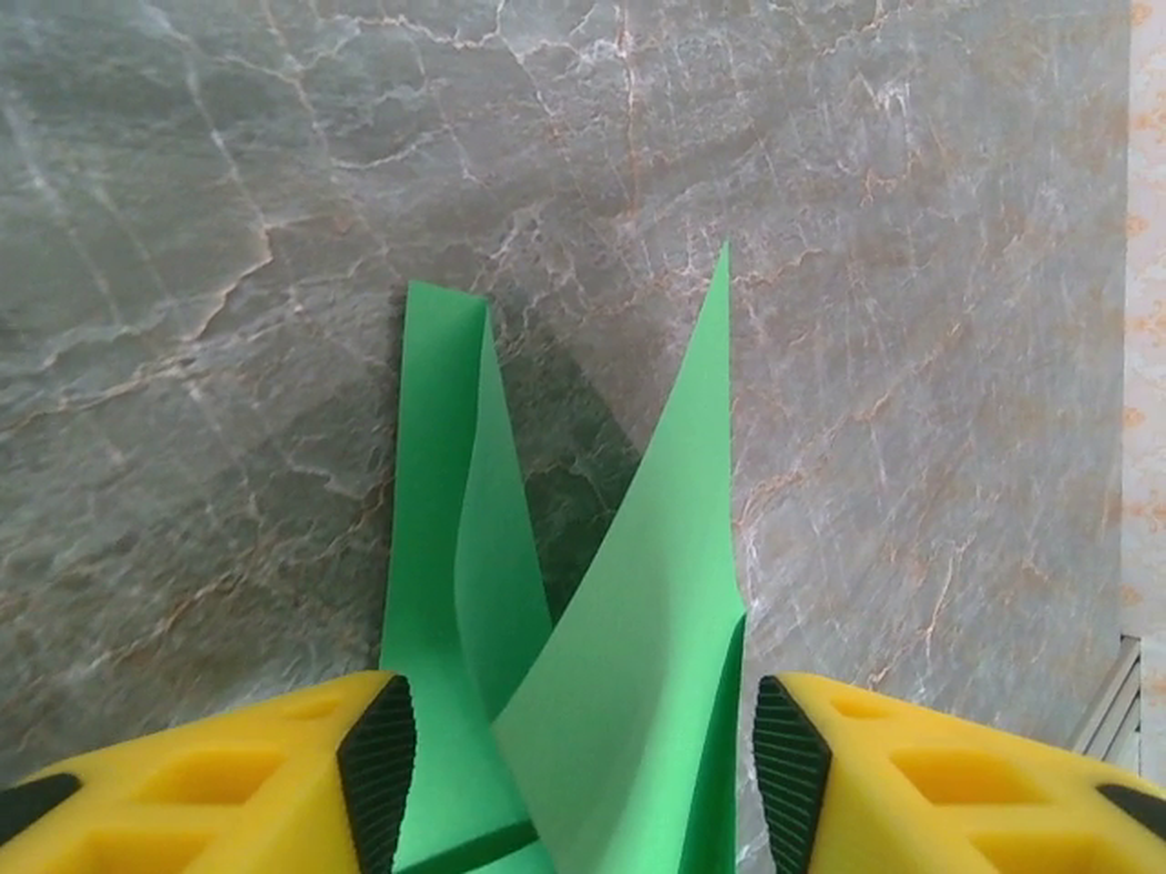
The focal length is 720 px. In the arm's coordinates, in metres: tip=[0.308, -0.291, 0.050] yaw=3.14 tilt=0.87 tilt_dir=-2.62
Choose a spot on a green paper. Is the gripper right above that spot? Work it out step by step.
Green paper: pixel (467, 619)
Going straight down, the gripper lands at: (428, 639)
Error right in the image ≈ 0.008 m
Error up in the image ≈ 0.001 m
Image right, in the arm's axes = (cos(yaw), sin(yaw)) = (cos(3.14), sin(3.14)) = (-1.000, 0.002)
Image up, in the arm's axes = (-sin(yaw), cos(yaw)) = (-0.002, -1.000)
Move = error right × image right + error up × image up = 0.008 × (-1.000, 0.002) + 0.001 × (-0.002, -1.000) = (-0.008, -0.001) m
Goal = tip + move = (0.308, -0.291) + (-0.008, -0.001) = (0.300, -0.292) m
Length of the move = √((-0.008)² + (-0.001)²) = 0.008 m
Lined up (within 0.02 m)? 0.008 < 0.02, so yes
